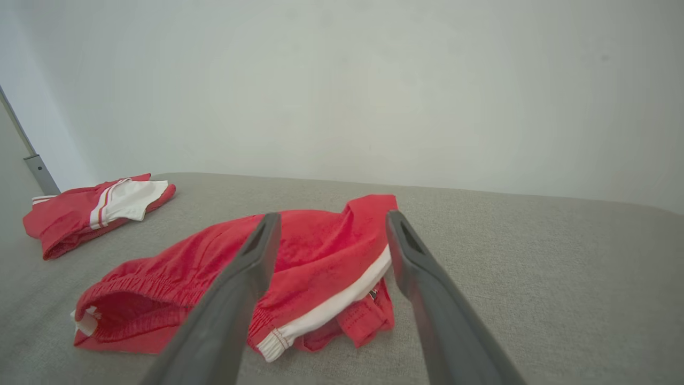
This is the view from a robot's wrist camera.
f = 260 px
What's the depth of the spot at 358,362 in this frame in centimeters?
around 19.3cm
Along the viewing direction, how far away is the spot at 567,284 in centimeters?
around 23.4cm
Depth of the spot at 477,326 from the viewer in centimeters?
around 6.3cm
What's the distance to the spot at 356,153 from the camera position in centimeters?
around 61.8cm
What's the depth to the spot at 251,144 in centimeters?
around 69.1cm
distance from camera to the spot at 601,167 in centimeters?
around 47.7cm
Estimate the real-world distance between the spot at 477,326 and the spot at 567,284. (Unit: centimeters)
around 24.6cm
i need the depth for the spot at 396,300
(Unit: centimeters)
around 23.3cm
